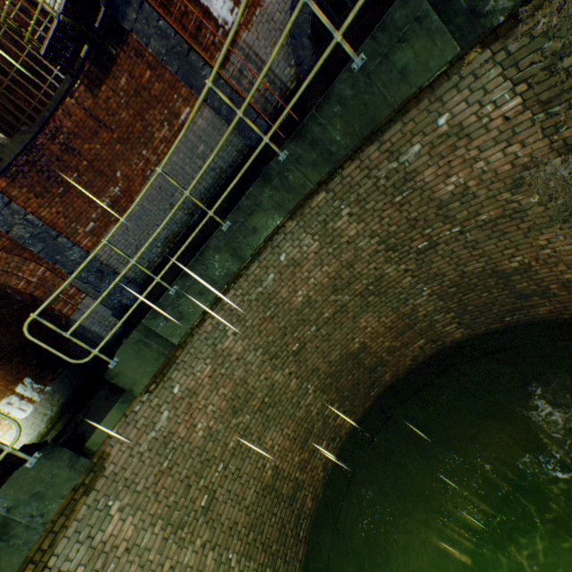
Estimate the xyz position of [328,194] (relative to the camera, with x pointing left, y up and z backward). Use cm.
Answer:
(-68, 147, -459)

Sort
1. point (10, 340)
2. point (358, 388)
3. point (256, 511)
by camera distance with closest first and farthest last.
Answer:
point (256, 511), point (358, 388), point (10, 340)

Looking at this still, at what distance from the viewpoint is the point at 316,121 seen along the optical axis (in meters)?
3.61

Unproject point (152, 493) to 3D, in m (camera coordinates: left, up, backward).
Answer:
(2.11, -3.28, -4.52)

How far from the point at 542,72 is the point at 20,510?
7141 millimetres

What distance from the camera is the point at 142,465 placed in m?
4.59

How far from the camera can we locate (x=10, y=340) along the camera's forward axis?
44.1 feet

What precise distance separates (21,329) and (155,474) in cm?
1233

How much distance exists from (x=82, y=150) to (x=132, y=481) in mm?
7490

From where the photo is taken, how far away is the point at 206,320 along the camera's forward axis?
5422mm

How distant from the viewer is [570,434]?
675cm

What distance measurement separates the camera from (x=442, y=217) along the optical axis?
4250mm

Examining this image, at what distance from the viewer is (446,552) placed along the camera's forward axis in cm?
735

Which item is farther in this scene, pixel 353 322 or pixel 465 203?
pixel 353 322

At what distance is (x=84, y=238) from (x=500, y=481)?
12.9 m

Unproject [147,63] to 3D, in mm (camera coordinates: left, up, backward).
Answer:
(3216, 5159, -6617)

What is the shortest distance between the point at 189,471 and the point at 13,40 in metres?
15.2

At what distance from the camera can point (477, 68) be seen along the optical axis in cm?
279

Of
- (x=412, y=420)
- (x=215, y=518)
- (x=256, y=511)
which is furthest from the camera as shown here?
(x=412, y=420)

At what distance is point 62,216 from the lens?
23.8 feet

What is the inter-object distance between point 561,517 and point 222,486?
8645 millimetres

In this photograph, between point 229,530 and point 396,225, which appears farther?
point 229,530

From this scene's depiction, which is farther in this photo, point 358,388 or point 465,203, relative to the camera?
point 358,388
